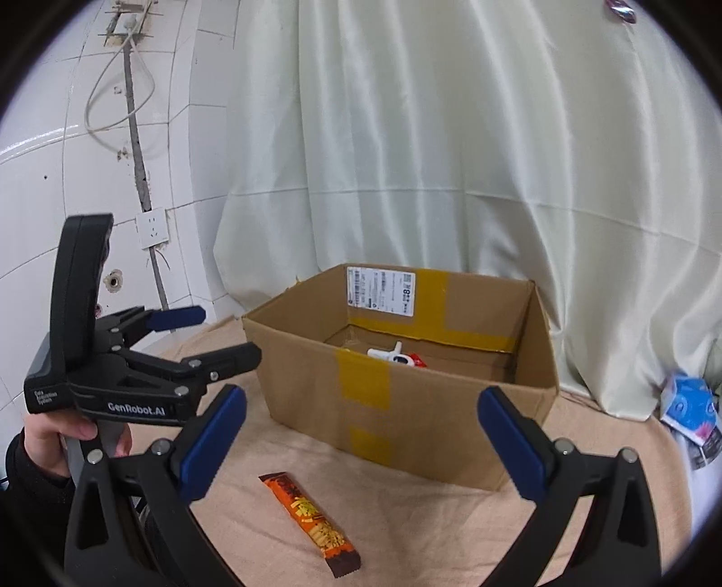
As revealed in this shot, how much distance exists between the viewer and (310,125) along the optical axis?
36.2cm

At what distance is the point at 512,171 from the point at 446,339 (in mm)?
277

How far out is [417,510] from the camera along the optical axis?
0.223 meters

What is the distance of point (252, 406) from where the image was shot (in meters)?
0.373

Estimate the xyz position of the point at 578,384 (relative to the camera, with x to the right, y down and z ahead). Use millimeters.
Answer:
(343, 126, 327)

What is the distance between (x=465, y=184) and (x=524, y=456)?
34.1 centimetres

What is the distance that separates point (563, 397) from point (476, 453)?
24.0 centimetres

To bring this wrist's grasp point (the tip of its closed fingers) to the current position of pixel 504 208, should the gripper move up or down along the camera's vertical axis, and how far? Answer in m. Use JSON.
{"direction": "up", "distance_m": 0.158}

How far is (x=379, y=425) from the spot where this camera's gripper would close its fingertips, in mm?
141

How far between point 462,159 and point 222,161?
521mm

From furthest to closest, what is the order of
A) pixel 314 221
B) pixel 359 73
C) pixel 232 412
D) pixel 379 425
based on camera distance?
pixel 314 221
pixel 359 73
pixel 379 425
pixel 232 412

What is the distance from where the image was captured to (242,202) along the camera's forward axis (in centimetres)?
42.3

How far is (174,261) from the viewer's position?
581 mm

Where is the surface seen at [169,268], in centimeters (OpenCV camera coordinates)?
(-49.1, -9.1, 57.4)

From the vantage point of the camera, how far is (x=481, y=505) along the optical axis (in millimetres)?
213

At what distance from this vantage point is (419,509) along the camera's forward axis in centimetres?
22.3

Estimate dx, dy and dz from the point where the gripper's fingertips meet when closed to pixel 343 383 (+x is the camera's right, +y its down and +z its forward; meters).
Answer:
(-0.018, 0.034, 0.112)

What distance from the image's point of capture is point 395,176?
38.7cm

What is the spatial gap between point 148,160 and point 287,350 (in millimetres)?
609

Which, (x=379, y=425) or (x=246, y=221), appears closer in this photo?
(x=379, y=425)

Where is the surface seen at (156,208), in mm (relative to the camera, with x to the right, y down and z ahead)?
(-494, -230, 496)

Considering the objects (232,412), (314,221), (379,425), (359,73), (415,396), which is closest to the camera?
(232,412)

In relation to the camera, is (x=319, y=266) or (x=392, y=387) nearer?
(x=392, y=387)

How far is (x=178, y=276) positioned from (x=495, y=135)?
735 millimetres

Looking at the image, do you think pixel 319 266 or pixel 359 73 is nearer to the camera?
pixel 359 73

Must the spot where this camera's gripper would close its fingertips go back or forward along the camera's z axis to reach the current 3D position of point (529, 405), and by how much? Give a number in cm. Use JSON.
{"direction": "forward", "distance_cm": 3.5}

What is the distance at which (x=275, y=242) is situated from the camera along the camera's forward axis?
0.474 m
